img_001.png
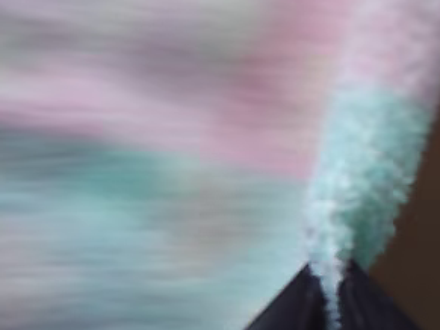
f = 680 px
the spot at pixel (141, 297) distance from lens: 0.219 m
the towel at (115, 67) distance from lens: 0.231 m
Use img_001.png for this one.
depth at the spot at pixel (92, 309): 0.217 m
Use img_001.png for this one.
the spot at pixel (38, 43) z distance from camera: 0.229 m
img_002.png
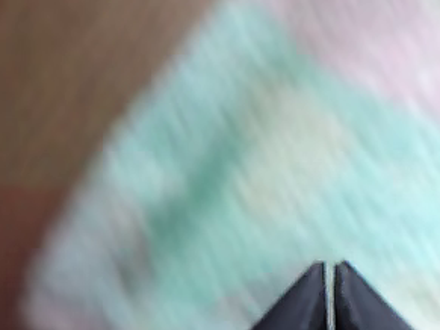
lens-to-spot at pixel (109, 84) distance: 0.171 m
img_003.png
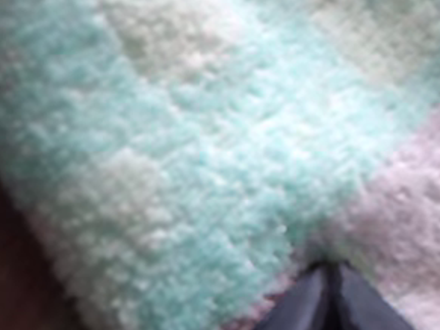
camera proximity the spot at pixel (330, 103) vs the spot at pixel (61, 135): the spot at pixel (61, 135)
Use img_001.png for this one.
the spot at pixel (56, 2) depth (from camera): 0.232 m
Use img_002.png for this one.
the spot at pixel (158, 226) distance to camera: 0.141 m
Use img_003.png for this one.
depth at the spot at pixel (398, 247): 0.129 m
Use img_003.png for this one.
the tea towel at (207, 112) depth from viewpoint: 0.129 m
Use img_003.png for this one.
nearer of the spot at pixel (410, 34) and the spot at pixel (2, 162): the spot at pixel (2, 162)
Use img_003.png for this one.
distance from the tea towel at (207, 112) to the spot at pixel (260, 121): 0.011 m
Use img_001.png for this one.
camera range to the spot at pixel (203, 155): 0.229 m
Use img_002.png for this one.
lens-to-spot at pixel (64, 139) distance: 0.164 m
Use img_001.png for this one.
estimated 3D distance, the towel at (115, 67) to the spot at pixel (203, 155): 0.041 m
